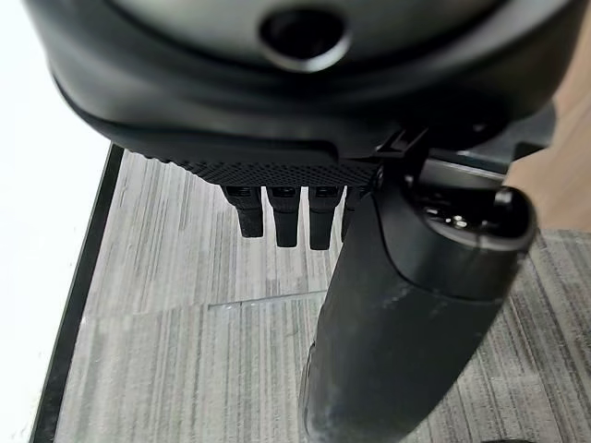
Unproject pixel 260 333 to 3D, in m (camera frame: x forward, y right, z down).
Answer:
(0.535, -0.090, 0.195)

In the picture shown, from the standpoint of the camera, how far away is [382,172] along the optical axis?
6.2 centimetres

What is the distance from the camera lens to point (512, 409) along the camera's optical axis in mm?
416

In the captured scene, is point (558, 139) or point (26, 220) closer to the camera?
point (558, 139)

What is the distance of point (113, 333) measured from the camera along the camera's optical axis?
0.58m

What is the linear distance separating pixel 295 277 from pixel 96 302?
45.5 centimetres

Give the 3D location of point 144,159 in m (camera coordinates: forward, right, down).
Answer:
(0.822, -0.479, -0.213)

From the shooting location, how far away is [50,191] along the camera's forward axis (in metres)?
0.62

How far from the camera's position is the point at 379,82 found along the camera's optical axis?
4.6cm

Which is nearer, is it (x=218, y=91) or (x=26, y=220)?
(x=218, y=91)

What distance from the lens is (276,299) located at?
1.840ft

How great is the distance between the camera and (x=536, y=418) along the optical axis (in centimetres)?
40.6

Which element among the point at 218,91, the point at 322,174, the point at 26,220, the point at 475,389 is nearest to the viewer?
the point at 218,91

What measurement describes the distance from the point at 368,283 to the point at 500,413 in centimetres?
52.1

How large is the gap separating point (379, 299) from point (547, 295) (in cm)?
57.6

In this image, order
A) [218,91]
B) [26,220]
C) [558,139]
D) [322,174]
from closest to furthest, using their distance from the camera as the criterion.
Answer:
[218,91] → [322,174] → [558,139] → [26,220]

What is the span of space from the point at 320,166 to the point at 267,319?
0.52 metres

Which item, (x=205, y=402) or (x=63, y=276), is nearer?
(x=205, y=402)

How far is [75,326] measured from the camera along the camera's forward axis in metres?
0.58

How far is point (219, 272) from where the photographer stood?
61.0cm

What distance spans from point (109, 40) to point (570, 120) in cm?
41.1

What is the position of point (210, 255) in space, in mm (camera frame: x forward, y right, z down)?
(633, -222, 53)

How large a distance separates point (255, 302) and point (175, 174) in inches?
17.46
